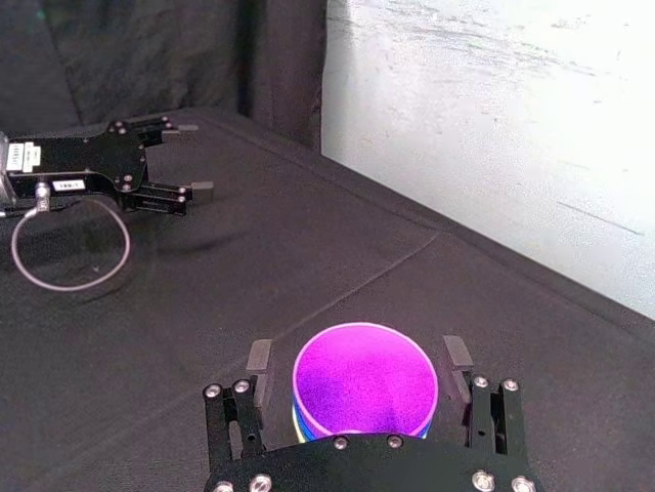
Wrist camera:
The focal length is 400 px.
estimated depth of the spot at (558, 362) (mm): 323
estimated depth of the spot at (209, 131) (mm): 698
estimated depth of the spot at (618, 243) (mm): 601
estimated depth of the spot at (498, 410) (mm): 148
